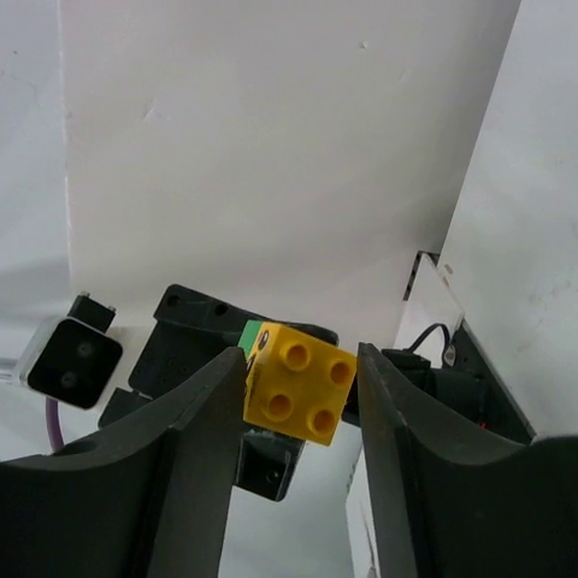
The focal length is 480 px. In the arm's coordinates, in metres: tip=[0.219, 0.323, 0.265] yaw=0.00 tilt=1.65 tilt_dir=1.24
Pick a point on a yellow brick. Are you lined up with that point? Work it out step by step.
Yellow brick: at (300, 383)
Spot straight below the gripper: (301, 353)
Gap right in the image: about -0.005 m
Gap up in the image: about -0.008 m
Image right, in the arm's axes = (cos(yaw), sin(yaw)) = (cos(0.00), sin(0.00)) = (1.000, 0.000)
Image up, in the arm's axes = (-sin(yaw), cos(yaw)) = (0.000, 1.000)
Move = gap right * image right + gap up * image up = -0.005 * (1.000, 0.000) + (-0.008) * (0.000, 1.000) = (-0.005, -0.008) m
Goal = tip + move = (0.219, 0.323) + (-0.005, -0.008) = (0.214, 0.315) m
Distance to move = sqrt((-0.005)^2 + (-0.008)^2) = 0.009 m
Lined up (within 0.02 m)? 0.009 < 0.02, so yes
